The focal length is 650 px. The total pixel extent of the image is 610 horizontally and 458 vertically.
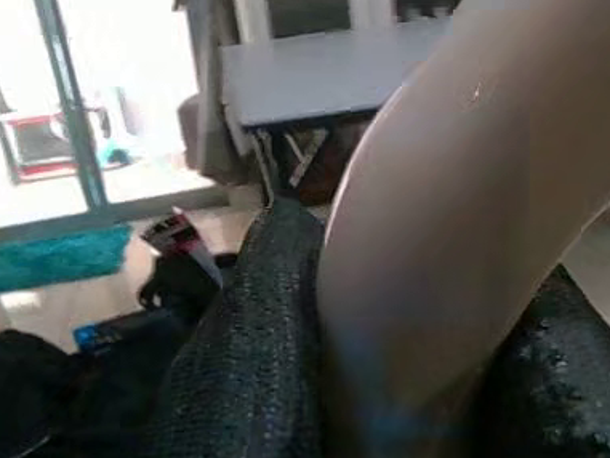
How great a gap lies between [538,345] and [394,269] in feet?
0.05

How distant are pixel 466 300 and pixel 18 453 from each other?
3.253 ft

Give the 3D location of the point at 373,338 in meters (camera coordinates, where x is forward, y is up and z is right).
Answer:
(0.064, -0.011, 0.007)

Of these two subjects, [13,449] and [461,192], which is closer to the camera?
[461,192]

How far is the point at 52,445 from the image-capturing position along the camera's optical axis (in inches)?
36.52

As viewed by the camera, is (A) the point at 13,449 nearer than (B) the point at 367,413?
No

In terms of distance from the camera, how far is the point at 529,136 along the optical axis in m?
0.06

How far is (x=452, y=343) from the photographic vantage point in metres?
0.06

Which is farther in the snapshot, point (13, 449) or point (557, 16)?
point (13, 449)

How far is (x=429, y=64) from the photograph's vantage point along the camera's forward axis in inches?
2.43

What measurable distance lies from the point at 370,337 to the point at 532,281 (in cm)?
1.6

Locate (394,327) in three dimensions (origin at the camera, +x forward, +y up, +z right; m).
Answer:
(0.063, -0.009, 0.009)

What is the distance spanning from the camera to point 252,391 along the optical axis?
0.181 ft

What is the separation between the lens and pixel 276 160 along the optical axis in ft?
3.17

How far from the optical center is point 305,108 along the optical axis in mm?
938

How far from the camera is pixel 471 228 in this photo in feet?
0.19

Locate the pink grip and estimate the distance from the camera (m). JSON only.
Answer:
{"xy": [517, 111], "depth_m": 0.056}
